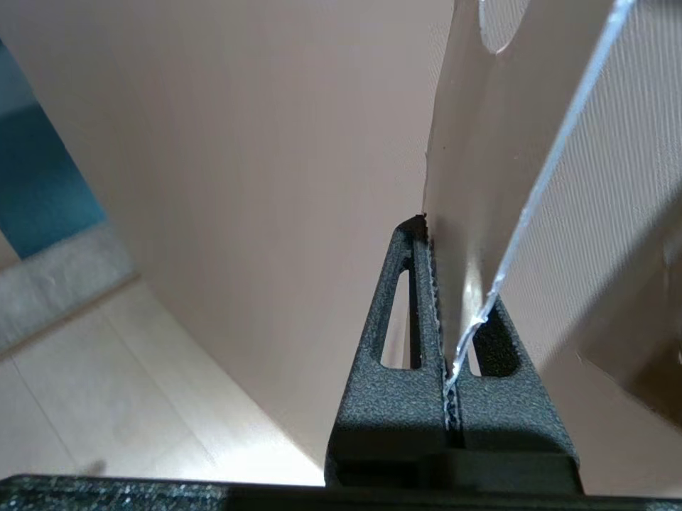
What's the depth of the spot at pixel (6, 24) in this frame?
Approx. 67.0 cm
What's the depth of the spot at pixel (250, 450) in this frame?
Approx. 96.6 cm
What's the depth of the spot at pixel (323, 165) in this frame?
Approx. 26.3 cm
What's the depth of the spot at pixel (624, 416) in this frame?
Approx. 19.0 cm
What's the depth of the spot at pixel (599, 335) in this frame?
Approx. 16.9 cm
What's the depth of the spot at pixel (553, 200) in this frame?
Approx. 15.7 cm
